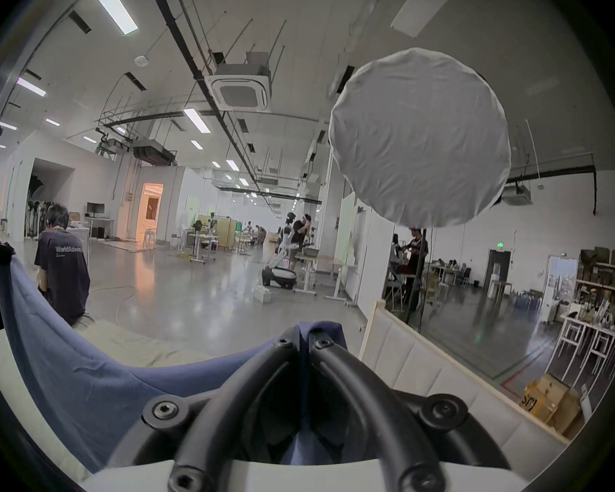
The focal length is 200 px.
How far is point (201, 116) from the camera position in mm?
3522

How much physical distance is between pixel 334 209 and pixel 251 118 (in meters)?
4.232

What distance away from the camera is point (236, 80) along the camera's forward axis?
2.083m

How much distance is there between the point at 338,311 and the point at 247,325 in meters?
1.552

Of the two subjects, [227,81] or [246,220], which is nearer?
[227,81]

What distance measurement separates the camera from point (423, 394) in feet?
1.410

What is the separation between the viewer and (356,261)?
3712mm

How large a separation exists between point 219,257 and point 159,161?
164.45 inches

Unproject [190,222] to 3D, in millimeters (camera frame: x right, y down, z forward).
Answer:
(-4281, -870, 6331)

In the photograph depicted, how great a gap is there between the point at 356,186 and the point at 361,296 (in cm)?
257.3

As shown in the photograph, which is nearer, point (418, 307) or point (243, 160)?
point (418, 307)

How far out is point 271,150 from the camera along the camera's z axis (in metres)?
7.099

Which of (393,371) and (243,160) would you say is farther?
(243,160)

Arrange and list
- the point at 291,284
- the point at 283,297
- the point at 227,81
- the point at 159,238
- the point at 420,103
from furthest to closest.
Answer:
the point at 159,238 → the point at 291,284 → the point at 283,297 → the point at 227,81 → the point at 420,103

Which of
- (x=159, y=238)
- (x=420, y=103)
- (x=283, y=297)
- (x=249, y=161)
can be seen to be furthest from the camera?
(x=249, y=161)

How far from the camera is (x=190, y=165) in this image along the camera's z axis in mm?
6484

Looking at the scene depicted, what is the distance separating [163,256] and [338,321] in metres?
4.841

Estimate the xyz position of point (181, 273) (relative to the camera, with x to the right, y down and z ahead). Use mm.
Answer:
(-2671, 583, 3583)

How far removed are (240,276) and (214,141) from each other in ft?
16.774

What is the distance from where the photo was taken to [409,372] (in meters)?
0.531

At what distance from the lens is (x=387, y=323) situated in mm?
763

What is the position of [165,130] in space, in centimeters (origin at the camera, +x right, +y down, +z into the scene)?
(-498.3, -406.0, 489.3)

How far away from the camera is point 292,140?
253.15 inches
